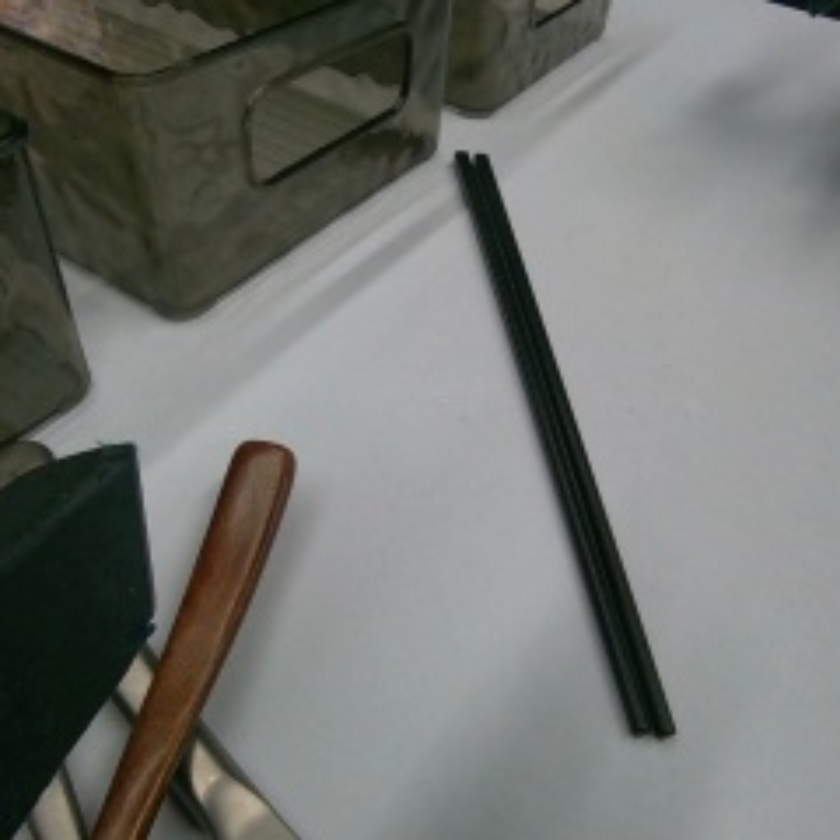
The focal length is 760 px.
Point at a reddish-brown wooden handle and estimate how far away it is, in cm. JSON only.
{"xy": [264, 463], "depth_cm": 18.2}
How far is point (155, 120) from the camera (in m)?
0.19
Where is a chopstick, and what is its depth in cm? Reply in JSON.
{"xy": [635, 670], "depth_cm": 17.0}
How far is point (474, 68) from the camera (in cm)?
33.1
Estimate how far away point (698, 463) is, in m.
0.22
